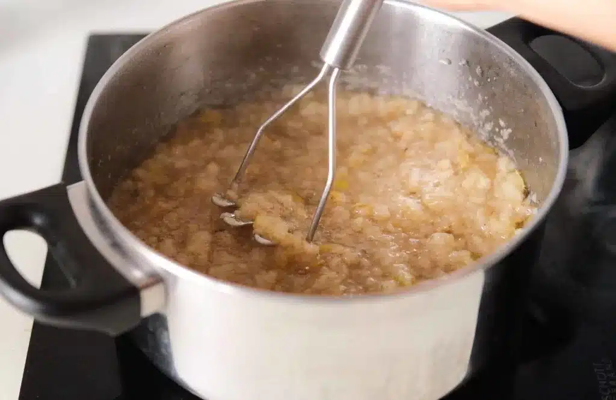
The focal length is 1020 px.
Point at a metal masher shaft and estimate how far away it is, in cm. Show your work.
Location: (329, 154)
Endpoints: (311, 241), (337, 68)
Span in pixels = sqrt((337 - 311)^2 + (241 - 68)^2) = 175 px
Physical span ≈ 8.5 cm
Depth = focal length * physical span / span in pixels = 1020 * 8.5 / 175 = 49.5 cm
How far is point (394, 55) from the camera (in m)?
0.590
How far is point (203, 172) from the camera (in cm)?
56.6
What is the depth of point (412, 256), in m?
0.518
